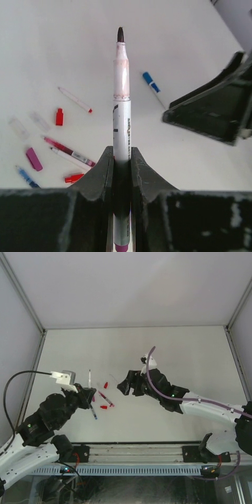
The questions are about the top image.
Based on this photo, what's the distance between the spot at pixel (29, 120) and the white-barrelled pen @ (121, 100)?
32.5 centimetres.

So how far away from us is the white-barrelled pen @ (121, 100) in this picture?
10.5 centimetres.

how far between the spot at pixel (82, 118) and the spot at pixel (124, 13)
38.5 centimetres.

